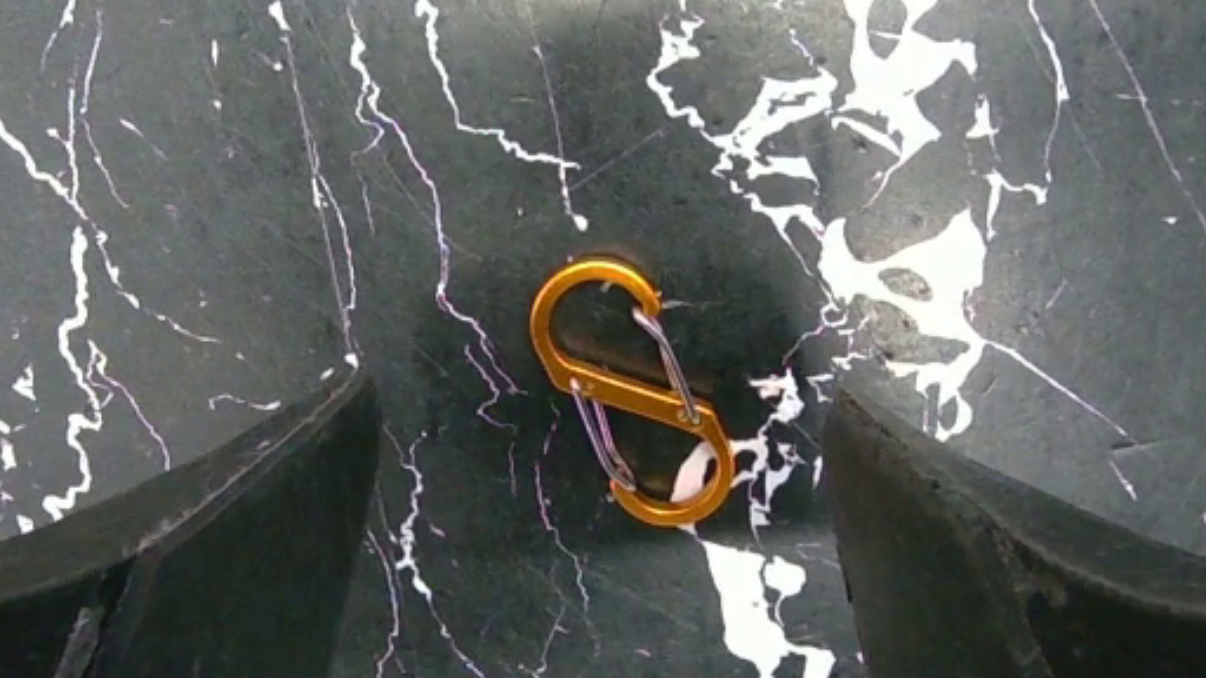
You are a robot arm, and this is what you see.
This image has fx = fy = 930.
The tiny orange S-shaped clip at column 601, row 389 measures 0.8 inches across.
The object referred to as the tiny orange S-shaped clip at column 601, row 389 is roughly 2.0 inches long.
The tiny orange S-shaped clip at column 601, row 389 lies at roughly 6.2 inches from the camera.
